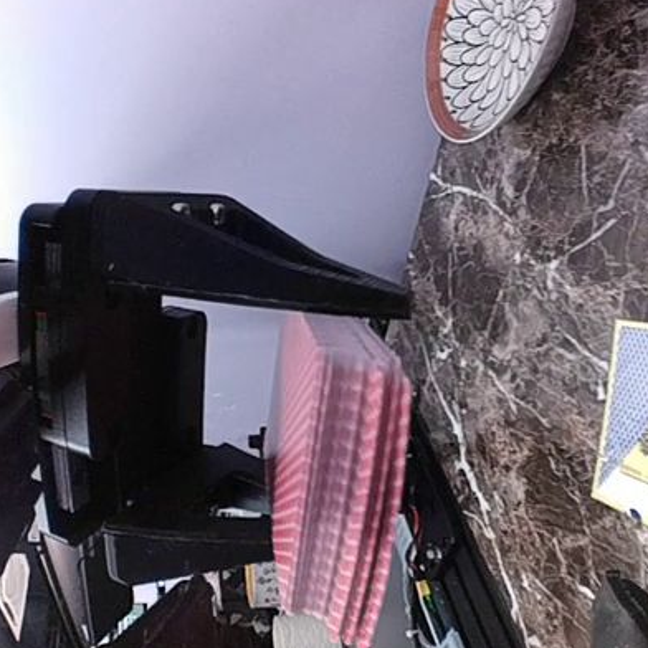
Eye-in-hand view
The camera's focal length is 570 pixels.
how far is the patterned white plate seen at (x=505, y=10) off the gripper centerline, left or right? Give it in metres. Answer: 0.077m to the right
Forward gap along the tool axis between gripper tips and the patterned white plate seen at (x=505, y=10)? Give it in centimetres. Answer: 39.6cm
